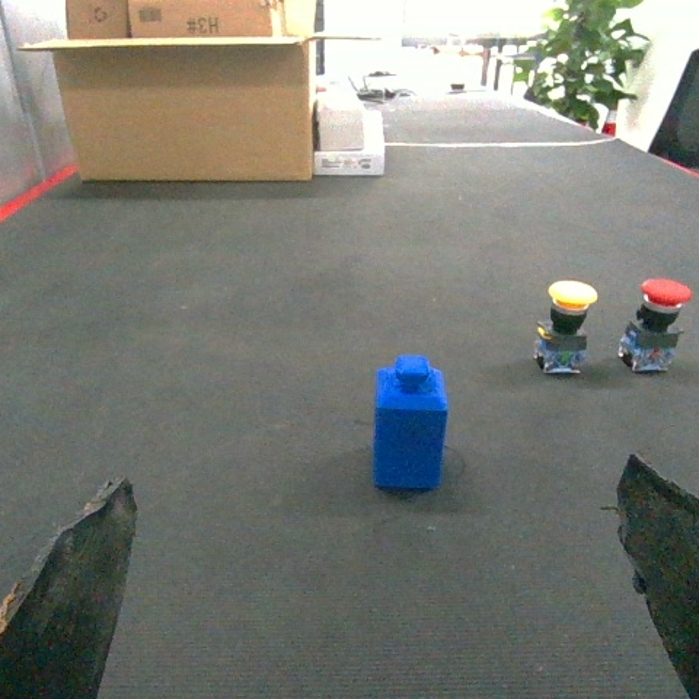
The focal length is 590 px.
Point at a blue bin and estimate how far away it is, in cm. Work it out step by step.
Pixel: (412, 407)
Edges: (376, 420), (446, 424)
Span in the image = sqrt((446 - 376)^2 + (424 - 420)^2) = 70 px
True span ≈ 4.5 cm
Depth = focal length * true span / span in the image = 590 * 4.5 / 70 = 37.9 cm
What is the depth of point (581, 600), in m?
0.334
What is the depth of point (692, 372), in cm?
53.0
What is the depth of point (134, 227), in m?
0.916
